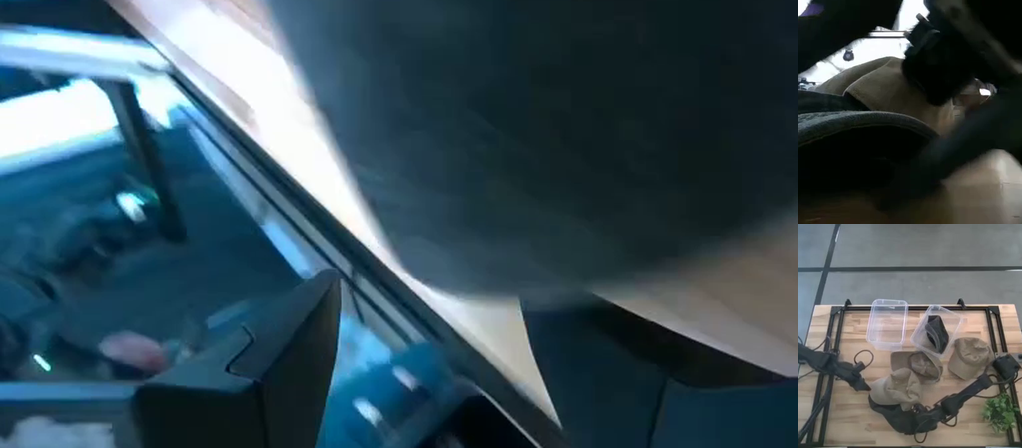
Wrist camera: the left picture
Operator: depth of pixel (202, 45) relative to pixel (276, 89), how much more
Answer in centimetres. Round it.
Robot: I'd say 5 centimeters.
Operator: Distance from camera: which is greater, pixel (612, 350) or pixel (387, 306)?
Robot: Pixel (387, 306) is more distant.
Operator: From the camera, how far is pixel (386, 304) in centimetres? Round it.
Robot: 19 centimeters.
Operator: Please compare pixel (569, 381) and pixel (340, 244) and say which is nearer to the camera.
Robot: Pixel (569, 381) is closer.
Operator: Distance from pixel (387, 306) to pixel (202, 45) in centimetres? Round it.
Robot: 18 centimeters or so.
Operator: Can you estimate how far pixel (276, 89) is from pixel (569, 381) in centimetres? Round it.
Robot: Just about 17 centimeters.
